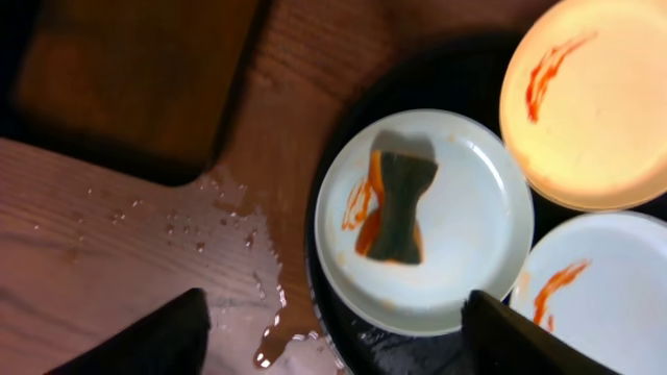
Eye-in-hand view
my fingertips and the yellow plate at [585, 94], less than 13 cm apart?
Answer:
No.
